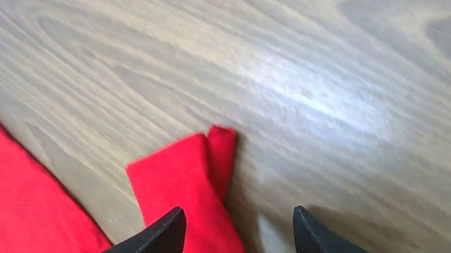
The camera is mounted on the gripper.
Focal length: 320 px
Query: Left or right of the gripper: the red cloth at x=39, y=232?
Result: left
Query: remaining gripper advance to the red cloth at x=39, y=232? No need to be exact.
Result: 7 centimeters
